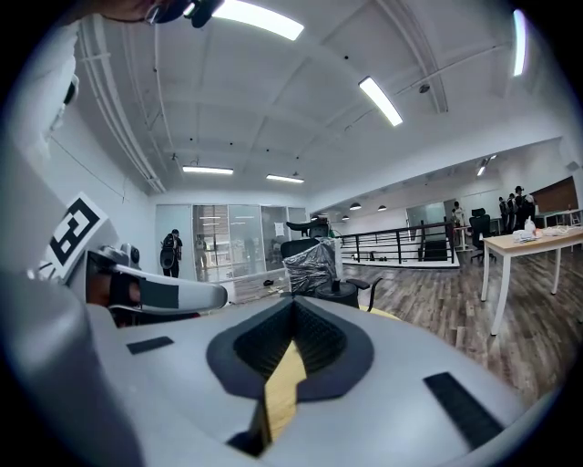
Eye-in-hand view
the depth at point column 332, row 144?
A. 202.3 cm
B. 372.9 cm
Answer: B.
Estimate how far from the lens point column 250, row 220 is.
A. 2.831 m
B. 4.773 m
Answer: B.
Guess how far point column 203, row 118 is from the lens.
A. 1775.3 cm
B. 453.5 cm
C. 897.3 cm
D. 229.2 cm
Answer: D.
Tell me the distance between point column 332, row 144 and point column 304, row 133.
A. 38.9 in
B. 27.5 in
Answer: A.
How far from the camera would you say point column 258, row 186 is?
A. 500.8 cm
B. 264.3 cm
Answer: A.
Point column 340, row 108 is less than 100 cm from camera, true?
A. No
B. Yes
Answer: A.
